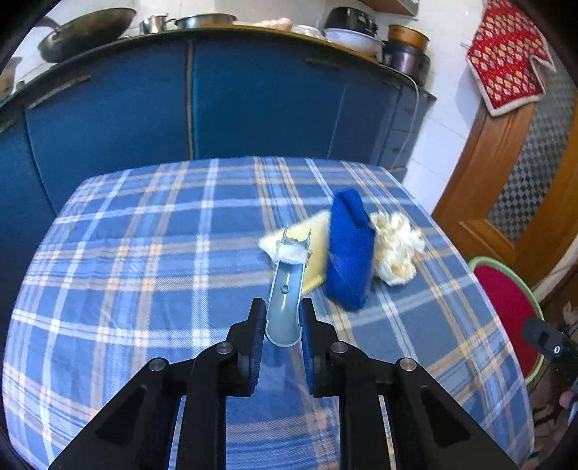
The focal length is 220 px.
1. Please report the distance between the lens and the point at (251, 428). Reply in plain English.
The picture puts the point at (251, 428) at a depth of 10.1 cm.
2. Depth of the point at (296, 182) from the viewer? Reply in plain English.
Along the camera's viewing axis, the point at (296, 182) is 29.5 cm out.
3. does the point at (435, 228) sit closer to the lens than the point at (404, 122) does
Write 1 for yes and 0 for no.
1
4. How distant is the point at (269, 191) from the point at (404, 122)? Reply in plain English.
A straight line from the point at (404, 122) to the point at (269, 191) would be 101.5 cm long.
